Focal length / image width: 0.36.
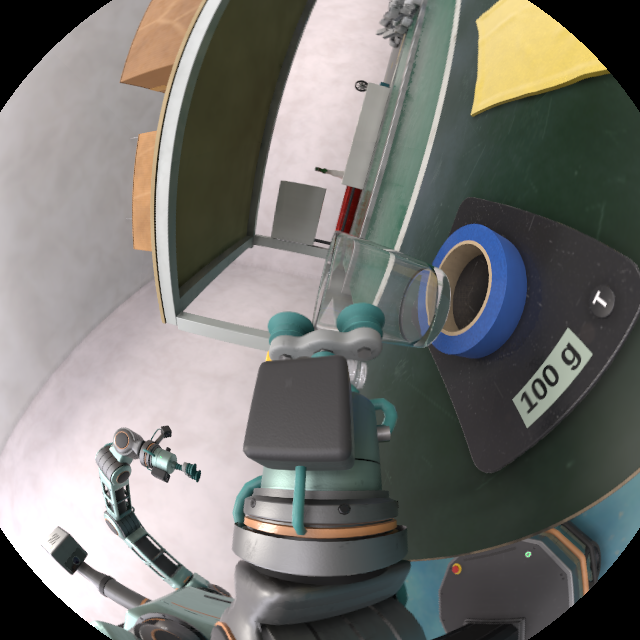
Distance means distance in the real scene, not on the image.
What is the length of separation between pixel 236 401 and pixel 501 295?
189.7 cm

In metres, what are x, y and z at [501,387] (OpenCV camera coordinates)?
(0.128, 0.047, 0.122)

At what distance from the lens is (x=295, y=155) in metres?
2.797

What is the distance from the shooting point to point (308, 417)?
0.200 feet

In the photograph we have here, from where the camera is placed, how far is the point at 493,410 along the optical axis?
0.123 m

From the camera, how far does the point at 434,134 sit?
0.965 ft

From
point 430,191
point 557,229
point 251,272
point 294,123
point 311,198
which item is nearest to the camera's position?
point 557,229

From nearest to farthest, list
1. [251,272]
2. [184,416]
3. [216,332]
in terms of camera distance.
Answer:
[216,332], [184,416], [251,272]

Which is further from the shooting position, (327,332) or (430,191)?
(430,191)

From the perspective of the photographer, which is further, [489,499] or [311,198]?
[311,198]

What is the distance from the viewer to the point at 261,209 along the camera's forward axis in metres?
3.284

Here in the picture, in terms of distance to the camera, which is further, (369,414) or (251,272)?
(251,272)

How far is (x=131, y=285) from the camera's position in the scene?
92.89 inches

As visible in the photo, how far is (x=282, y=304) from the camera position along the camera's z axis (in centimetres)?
304.5

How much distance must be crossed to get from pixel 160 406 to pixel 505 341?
79.67 inches

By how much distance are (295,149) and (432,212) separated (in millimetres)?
3433

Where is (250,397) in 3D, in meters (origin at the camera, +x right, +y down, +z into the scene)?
(-0.574, 0.641, 1.769)

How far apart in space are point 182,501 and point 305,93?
4679mm

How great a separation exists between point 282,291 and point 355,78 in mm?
3572

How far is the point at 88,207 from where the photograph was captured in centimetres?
125.0

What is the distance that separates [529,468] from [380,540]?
13.0 cm

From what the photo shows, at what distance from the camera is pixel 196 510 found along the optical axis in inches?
36.21

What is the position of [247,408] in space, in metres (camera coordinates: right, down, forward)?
(-0.577, 0.704, 1.675)
